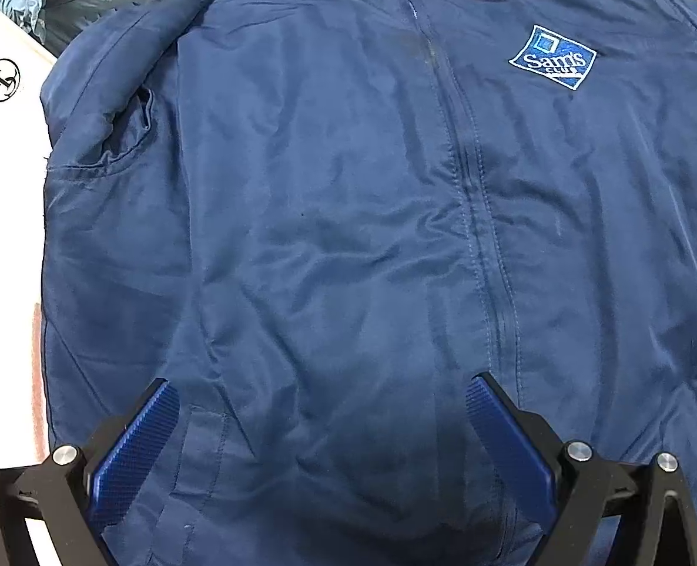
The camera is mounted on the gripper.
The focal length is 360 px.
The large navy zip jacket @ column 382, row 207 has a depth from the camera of 22 cm.
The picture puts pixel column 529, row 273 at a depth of 20 cm.
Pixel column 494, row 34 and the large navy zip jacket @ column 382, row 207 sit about 18 cm from each other.
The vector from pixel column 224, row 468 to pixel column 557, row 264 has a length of 24 cm.
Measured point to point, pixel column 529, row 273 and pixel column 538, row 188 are 6 cm apart.
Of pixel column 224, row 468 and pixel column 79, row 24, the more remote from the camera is pixel column 79, row 24.
